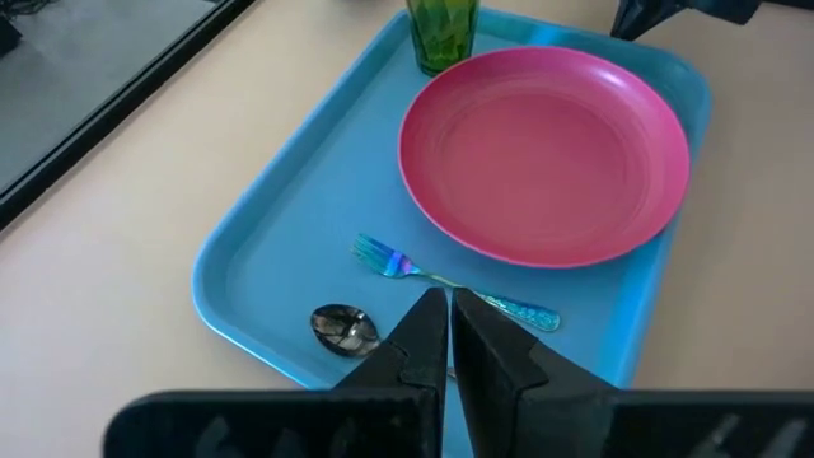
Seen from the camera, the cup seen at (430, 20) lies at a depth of 40 centimetres.
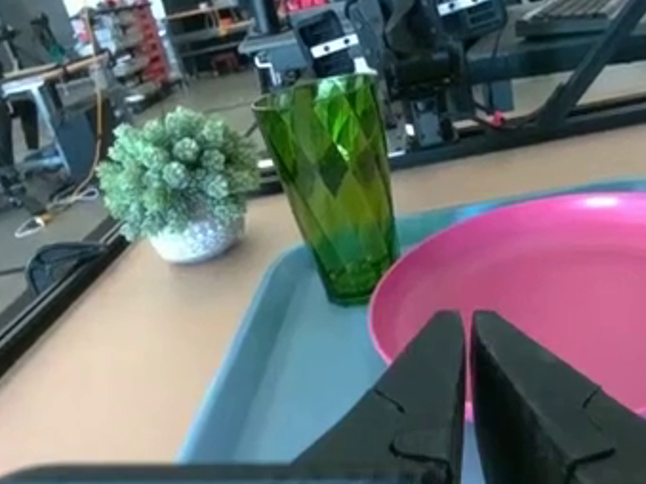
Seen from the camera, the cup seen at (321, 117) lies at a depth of 42 centimetres.
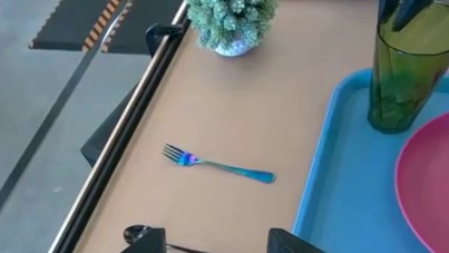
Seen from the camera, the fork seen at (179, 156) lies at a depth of 59 centimetres.
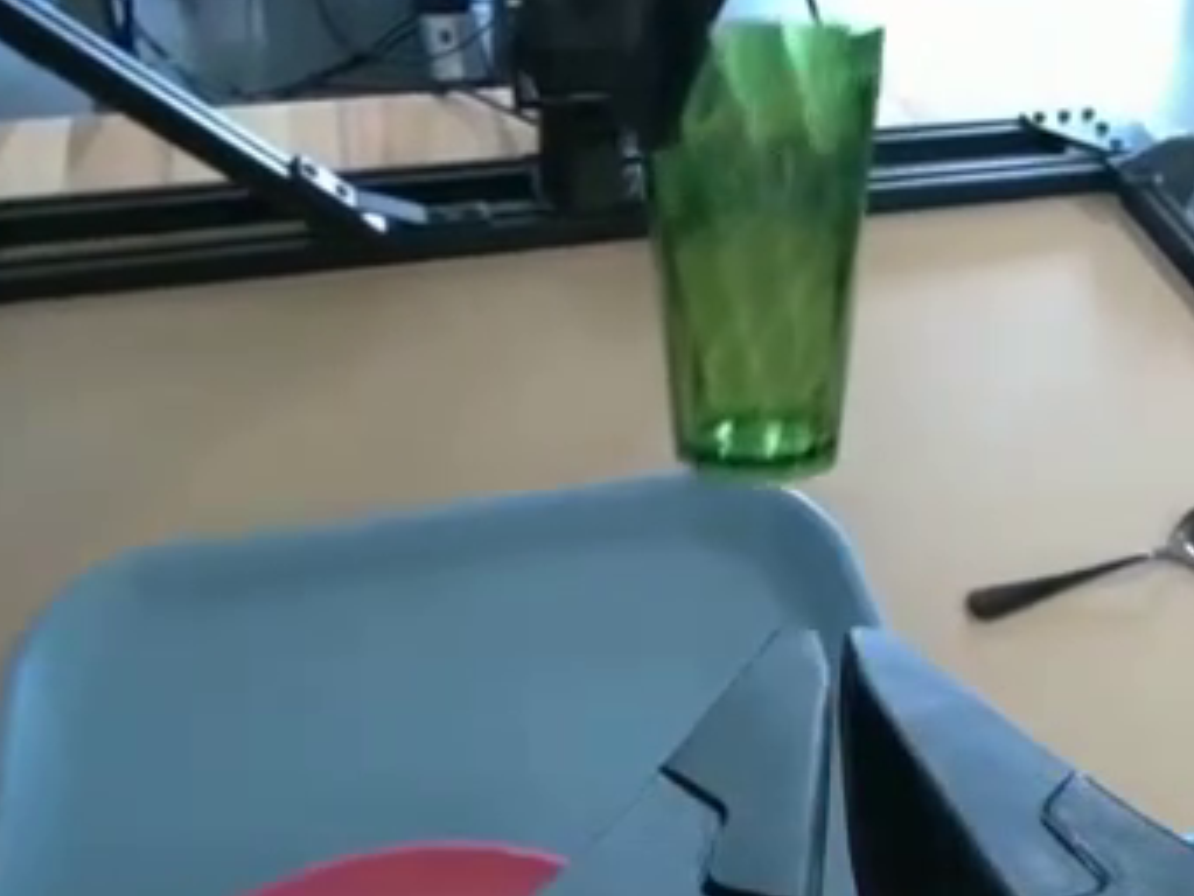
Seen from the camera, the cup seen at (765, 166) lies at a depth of 37 centimetres.
